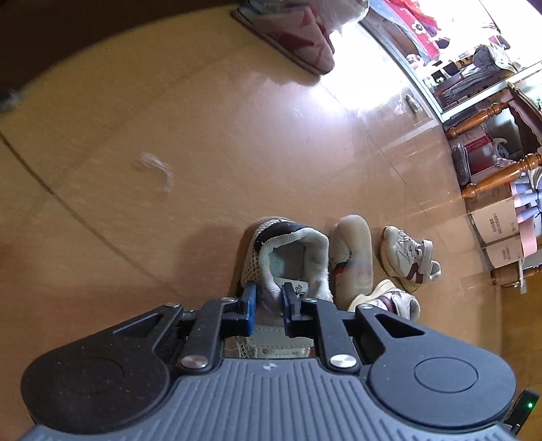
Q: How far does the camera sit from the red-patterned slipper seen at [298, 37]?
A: 15.7 in.
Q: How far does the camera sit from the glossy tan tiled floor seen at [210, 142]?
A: 10.6 in.
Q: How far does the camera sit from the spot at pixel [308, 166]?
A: 14.0 in.
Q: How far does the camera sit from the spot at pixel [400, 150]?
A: 24.8 in.
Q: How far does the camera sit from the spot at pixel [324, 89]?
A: 18.6 in.
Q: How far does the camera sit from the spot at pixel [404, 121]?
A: 30.6 in.
